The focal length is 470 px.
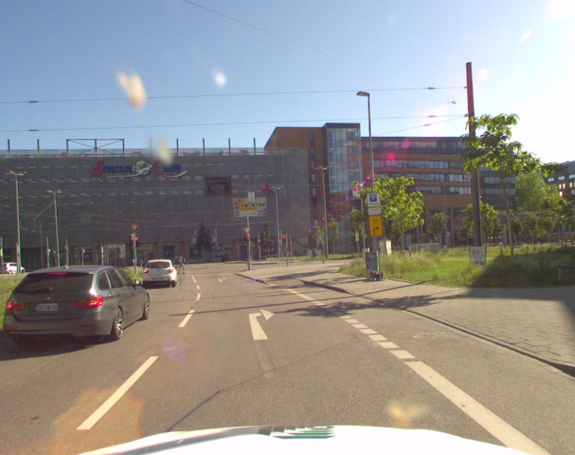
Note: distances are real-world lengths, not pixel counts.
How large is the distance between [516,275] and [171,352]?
40.8 ft

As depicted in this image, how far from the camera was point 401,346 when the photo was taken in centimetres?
721

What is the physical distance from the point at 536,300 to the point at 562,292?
190cm

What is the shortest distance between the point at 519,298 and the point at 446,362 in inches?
256

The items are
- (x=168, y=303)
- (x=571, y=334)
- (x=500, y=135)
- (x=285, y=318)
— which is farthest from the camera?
(x=500, y=135)

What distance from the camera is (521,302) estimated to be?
34.7 ft

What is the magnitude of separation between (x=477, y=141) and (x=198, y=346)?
549 inches

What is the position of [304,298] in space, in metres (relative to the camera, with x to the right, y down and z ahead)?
(0.56, 2.38, 15.62)

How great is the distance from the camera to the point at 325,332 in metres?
8.64

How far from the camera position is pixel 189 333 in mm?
9080

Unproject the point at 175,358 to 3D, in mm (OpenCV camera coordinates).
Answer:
(-1650, 1917, 6801)

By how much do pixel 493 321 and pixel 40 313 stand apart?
8048 millimetres

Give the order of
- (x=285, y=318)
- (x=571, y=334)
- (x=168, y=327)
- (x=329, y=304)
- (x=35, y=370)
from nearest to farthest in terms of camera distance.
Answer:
1. (x=35, y=370)
2. (x=571, y=334)
3. (x=168, y=327)
4. (x=285, y=318)
5. (x=329, y=304)

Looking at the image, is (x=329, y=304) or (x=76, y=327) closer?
(x=76, y=327)

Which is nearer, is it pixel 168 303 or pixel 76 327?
pixel 76 327

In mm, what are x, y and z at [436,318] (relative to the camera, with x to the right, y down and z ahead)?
(3152, 1919, 9770)

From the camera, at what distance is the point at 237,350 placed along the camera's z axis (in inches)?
286

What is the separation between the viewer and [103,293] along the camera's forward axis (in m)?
8.02

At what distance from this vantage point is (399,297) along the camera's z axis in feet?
45.9

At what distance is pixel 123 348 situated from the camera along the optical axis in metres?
7.62

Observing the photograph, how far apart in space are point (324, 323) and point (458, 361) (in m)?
3.94

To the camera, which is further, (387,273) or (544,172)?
(387,273)

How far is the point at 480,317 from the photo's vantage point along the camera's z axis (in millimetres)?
9335
